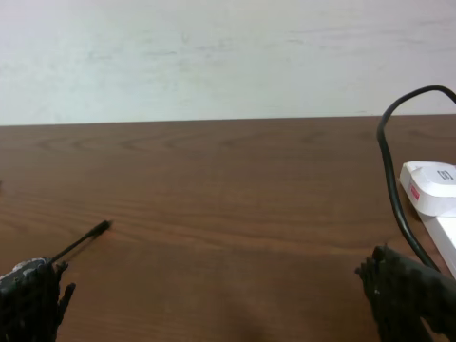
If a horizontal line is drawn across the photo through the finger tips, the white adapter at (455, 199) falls above it.
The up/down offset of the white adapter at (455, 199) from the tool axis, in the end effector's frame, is 0.074 meters down.
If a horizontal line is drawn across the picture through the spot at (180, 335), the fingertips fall above it.
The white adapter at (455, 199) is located 0.307 meters from the end effector's fingertips.
